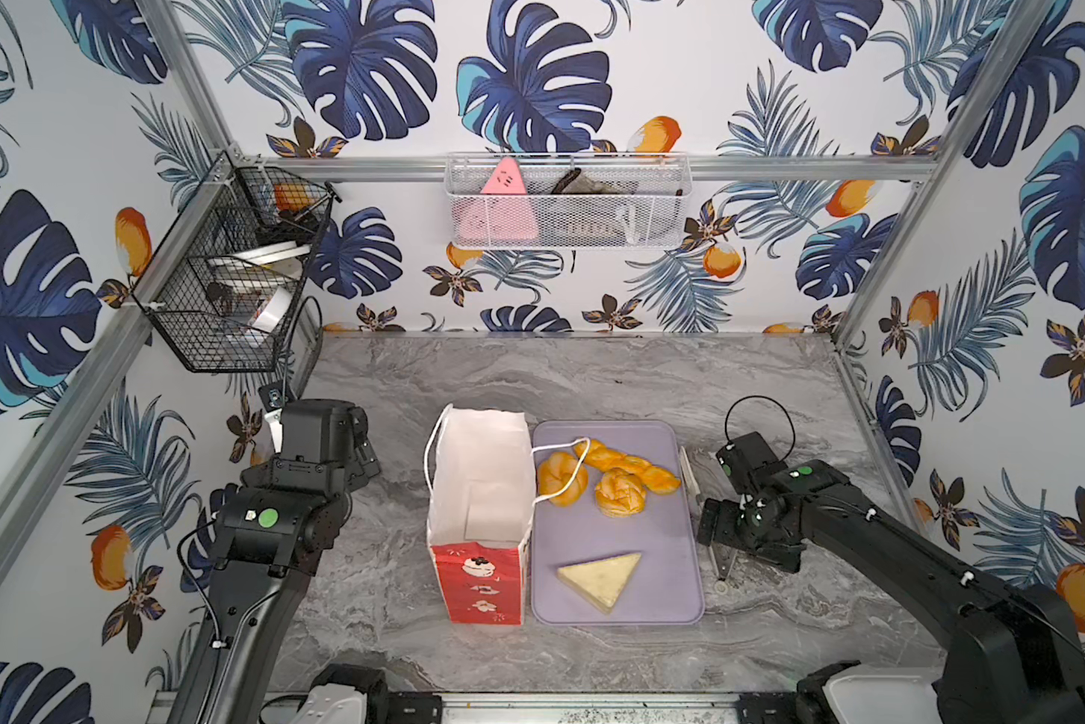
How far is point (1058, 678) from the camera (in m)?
0.445
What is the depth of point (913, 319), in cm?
104.4
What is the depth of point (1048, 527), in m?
0.748
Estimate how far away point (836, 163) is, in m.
0.960
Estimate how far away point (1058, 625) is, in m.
0.427
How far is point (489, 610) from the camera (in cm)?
81.5
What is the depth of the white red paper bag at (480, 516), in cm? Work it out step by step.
Endpoints: (480, 408), (480, 625)
Actual size ≈ 32.6 cm
Apparent size = 625 − 408 = 217 px
Focal length ≈ 560 px
Depth = focal length × actual size / apparent size = 560 × 32.6 / 217 = 84.1 cm
